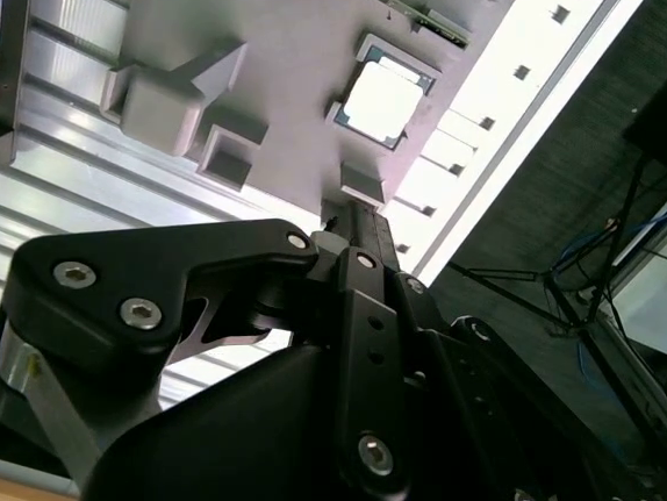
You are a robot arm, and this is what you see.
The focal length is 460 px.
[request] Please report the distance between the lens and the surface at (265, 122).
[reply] 33.1 centimetres
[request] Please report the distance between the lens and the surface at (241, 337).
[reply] 11.2 centimetres
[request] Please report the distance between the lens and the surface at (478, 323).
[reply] 12.6 centimetres
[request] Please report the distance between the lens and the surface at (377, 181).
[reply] 34.9 centimetres
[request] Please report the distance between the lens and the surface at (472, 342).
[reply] 11.7 centimetres
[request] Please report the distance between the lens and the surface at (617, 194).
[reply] 125.2 centimetres
